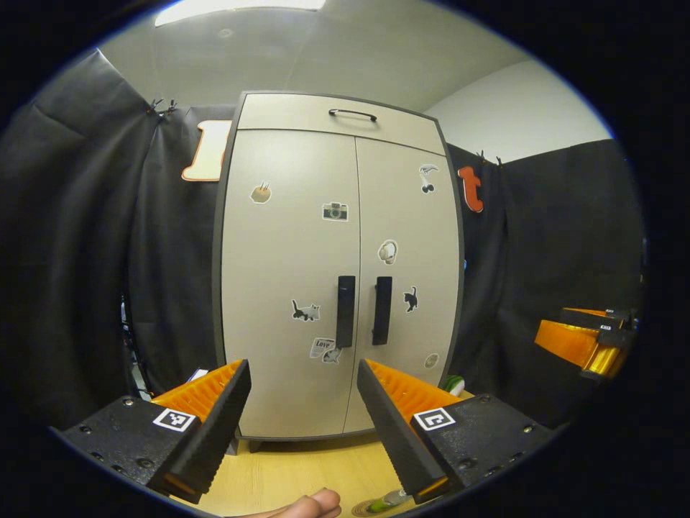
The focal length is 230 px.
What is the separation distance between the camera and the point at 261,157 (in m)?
0.361

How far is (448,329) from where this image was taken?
45.3cm

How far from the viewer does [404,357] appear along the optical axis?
419 millimetres

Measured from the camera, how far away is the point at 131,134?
15.97 inches

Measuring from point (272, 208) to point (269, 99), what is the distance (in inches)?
12.59

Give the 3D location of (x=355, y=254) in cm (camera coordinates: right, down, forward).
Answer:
(1.8, -0.9, 39.6)

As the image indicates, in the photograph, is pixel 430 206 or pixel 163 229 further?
pixel 163 229

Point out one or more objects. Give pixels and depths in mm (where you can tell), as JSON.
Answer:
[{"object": "wooden table", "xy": [291, 471]}, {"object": "small green bottle", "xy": [384, 501]}, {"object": "beige cabinet", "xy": [341, 273], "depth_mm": 388}]

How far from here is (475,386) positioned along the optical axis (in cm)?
95.4

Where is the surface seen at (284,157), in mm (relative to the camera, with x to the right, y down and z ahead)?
(-102, -212, 372)

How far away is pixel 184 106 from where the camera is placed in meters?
0.587

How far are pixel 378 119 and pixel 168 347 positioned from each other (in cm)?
100.4

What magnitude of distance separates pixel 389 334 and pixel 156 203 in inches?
32.69

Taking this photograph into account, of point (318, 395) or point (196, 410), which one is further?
point (318, 395)

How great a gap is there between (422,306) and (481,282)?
71.3 centimetres

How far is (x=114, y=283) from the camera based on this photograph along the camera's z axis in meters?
0.428

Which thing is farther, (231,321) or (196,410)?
(231,321)

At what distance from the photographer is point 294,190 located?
373 millimetres
